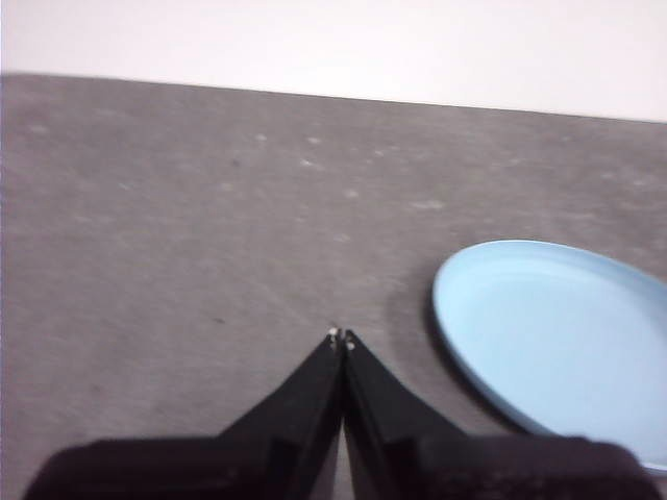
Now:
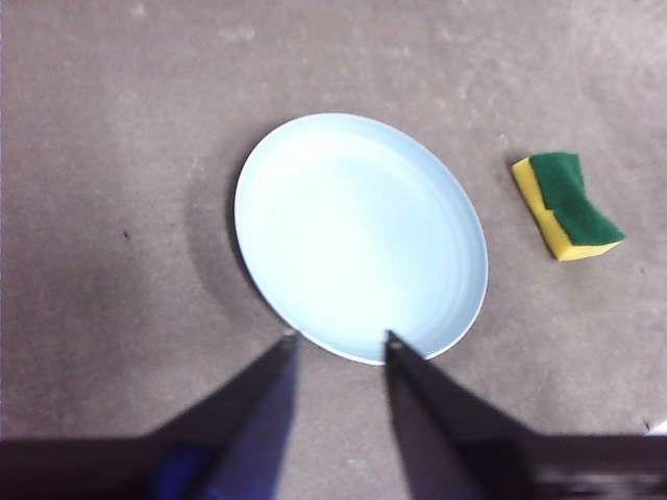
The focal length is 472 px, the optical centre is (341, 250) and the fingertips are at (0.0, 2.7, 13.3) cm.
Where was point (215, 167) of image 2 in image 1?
[413, 283]
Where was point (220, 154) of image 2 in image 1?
[416, 275]
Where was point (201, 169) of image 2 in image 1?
[401, 284]
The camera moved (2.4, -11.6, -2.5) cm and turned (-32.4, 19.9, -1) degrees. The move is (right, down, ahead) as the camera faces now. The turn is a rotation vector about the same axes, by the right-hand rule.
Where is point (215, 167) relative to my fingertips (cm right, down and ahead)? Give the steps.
Same point in image 1: (413, 283)
Lens distortion: small
Without the rotation = (413, 283) rotated by (32.4, -19.9, 1) degrees = (243, -10)
Shift in y = -10 - 167 = -177 px
Pixels from centre = -10 - 250 = -260 px
Depth = (focal length * move down - pixels from centre * move ahead) / shift = (472 * (-11.6) - (-260) * (-2.5)) / (-177) = (-5475.2 - 650) / (-177) = -6125.2 / (-177) = 34.6 cm
Right of the camera = (x - centre x) * depth / focal length = (215 - 341) * 34.6 / 472 = -9.2 cm
Down from the camera = (y - centre y) * depth / focal length = (167 - 250) * 34.6 / 472 = -6.1 cm
Offset = (right, down, depth) - fingertips = (-9.2, -6.1, 34.6) - (0.0, 2.7, 13.3) = (-9.2, -8.8, 21.3) cm
Between the fingers? no
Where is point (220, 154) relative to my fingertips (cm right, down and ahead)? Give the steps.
Same point in image 1: (416, 275)
Lens distortion: small
Without the rotation = (416, 275) rotated by (32.4, -19.9, 1) degrees = (246, -20)
Shift in y = -20 - 154 = -174 px
Pixels from centre = -20 - 250 = -270 px
Depth = (focal length * move down - pixels from centre * move ahead) / shift = (472 * (-11.6) - (-270) * (-2.5)) / (-174) = (-5475.2 - 675) / (-174) = -6150.2 / (-174) = 35.3 cm
Right of the camera = (x - centre x) * depth / focal length = (220 - 341) * 35.3 / 472 = -9.0 cm
Down from the camera = (y - centre y) * depth / focal length = (154 - 250) * 35.3 / 472 = -7.2 cm
Offset = (right, down, depth) - fingertips = (-9.0, -7.2, 35.3) - (0.0, 2.7, 13.3) = (-9.0, -9.9, 22.0) cm
Between the fingers? no
